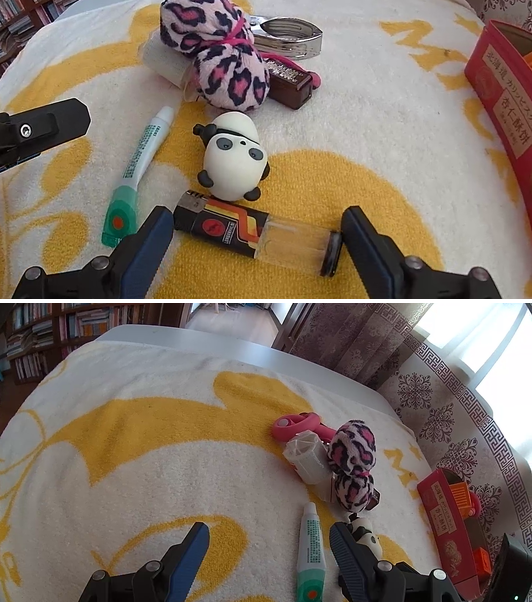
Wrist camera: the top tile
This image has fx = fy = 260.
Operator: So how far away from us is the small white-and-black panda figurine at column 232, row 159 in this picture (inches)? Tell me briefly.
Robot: About 4.6 in from the camera.
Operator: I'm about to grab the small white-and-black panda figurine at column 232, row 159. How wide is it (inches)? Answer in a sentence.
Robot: That'd be about 1.2 in.
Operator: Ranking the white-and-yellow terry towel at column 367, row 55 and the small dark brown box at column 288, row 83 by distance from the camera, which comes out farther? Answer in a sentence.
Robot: The white-and-yellow terry towel is the more distant one.
